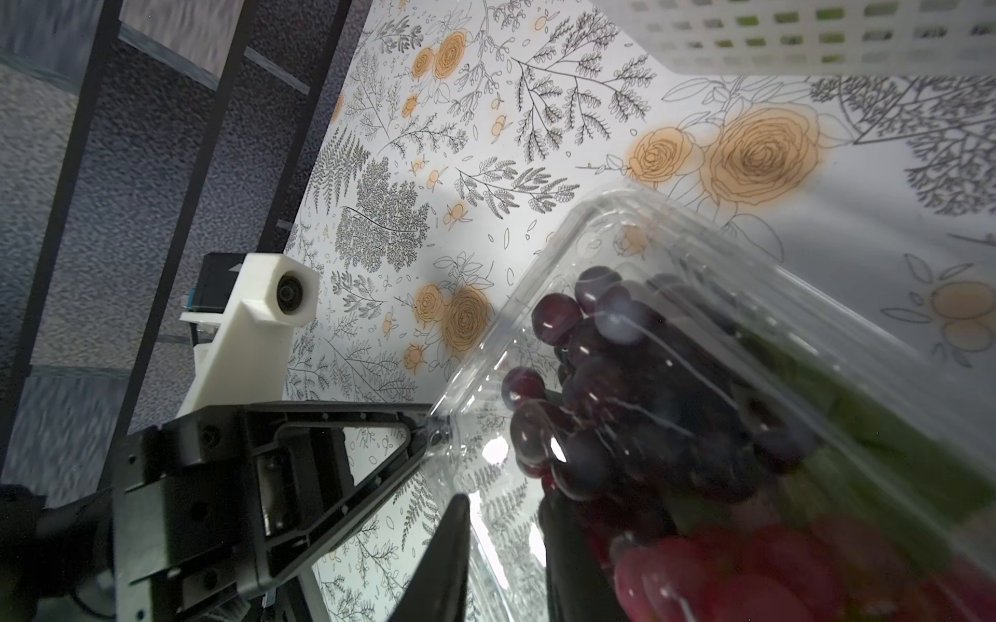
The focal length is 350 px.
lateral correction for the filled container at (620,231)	Right.
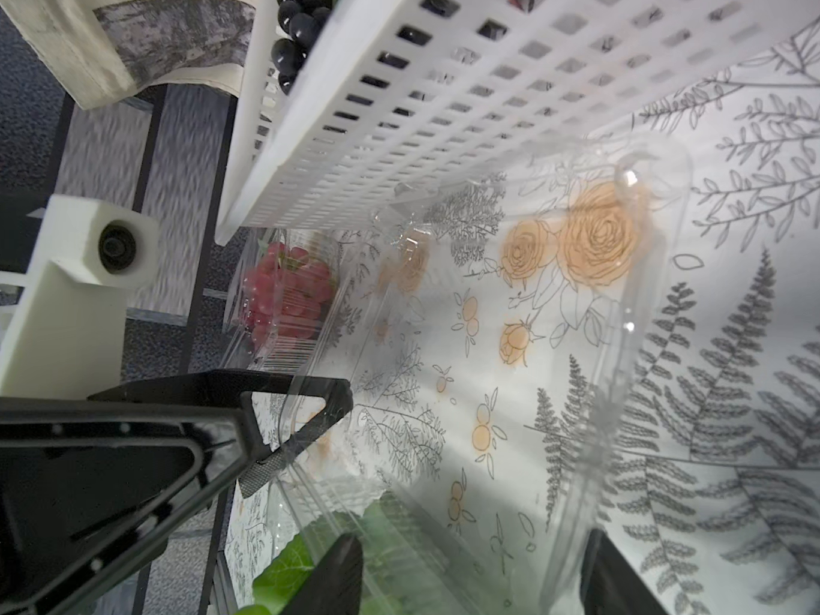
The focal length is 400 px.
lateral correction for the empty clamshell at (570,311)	Right.
